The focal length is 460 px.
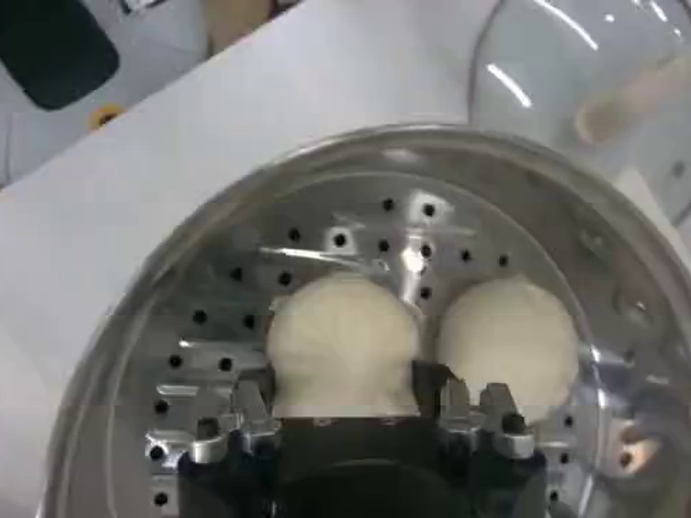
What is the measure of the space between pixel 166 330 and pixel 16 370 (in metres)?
0.202

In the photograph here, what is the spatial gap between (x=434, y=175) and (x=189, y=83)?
0.235m

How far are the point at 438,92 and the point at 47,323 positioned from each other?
0.385 m

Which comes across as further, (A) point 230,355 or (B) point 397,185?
(B) point 397,185

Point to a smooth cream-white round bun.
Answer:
[341, 338]

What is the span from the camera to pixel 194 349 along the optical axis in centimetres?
22.4

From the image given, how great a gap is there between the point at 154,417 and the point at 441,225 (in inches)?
7.09

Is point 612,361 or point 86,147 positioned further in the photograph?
point 86,147

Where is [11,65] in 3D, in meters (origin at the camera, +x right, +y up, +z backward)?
(-0.575, 0.333, -0.757)

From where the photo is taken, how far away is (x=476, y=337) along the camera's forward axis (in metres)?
0.227

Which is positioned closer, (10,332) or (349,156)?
(349,156)

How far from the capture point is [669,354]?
22.9cm

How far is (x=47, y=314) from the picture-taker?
0.337m

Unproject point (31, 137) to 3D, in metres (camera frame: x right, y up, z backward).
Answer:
(-0.554, 0.215, -0.778)

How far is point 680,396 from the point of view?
229 mm

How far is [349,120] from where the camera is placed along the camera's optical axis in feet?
1.332

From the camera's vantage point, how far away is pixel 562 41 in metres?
0.462

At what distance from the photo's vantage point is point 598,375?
10.79 inches
